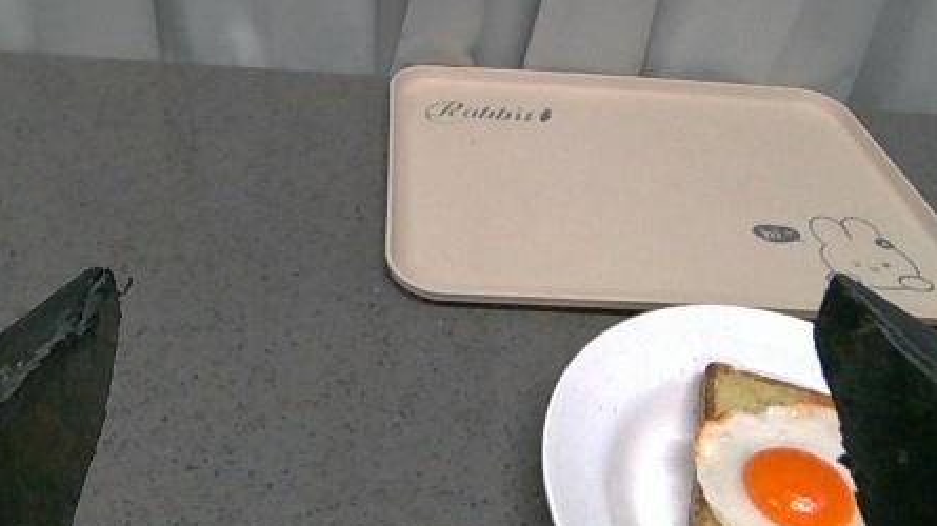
the plate located at (624,405) offset from fingertips (inches; use signs: + is left and up and forward): (-4.3, -9.7, 8.4)
